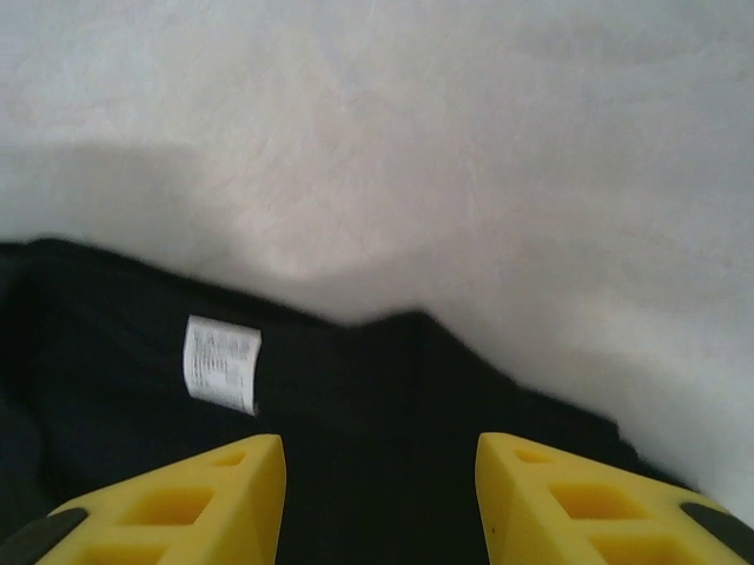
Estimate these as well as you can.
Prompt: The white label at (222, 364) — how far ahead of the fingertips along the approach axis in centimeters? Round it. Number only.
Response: 6

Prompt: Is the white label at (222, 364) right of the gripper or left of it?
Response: left

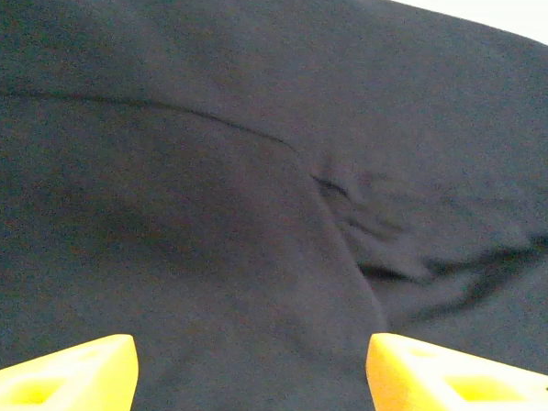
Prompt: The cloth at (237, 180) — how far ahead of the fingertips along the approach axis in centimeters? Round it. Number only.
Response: 8

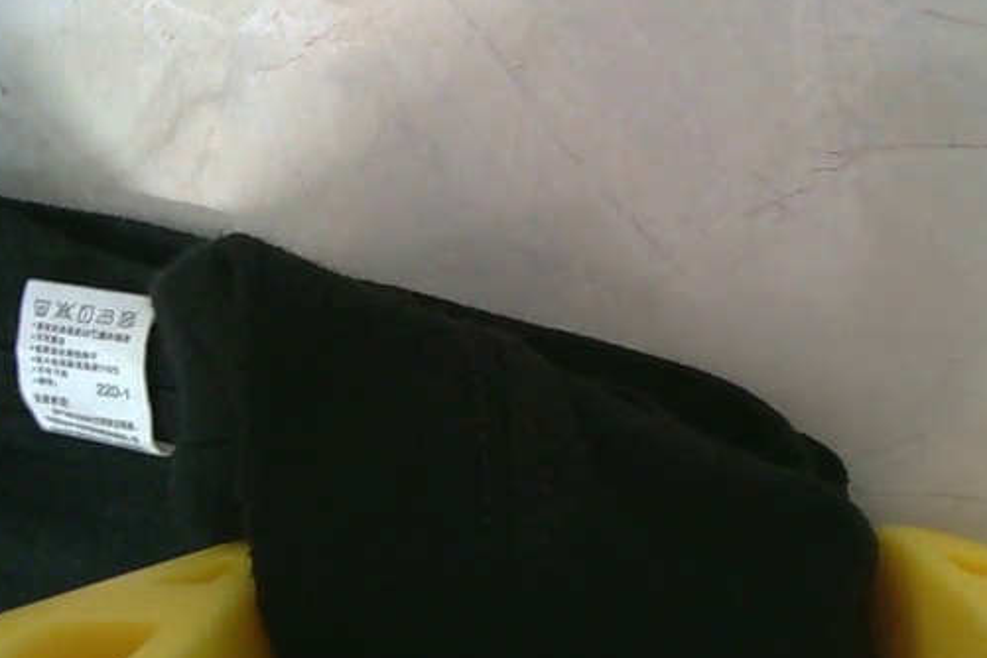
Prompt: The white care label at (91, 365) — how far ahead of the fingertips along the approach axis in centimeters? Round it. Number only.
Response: 4

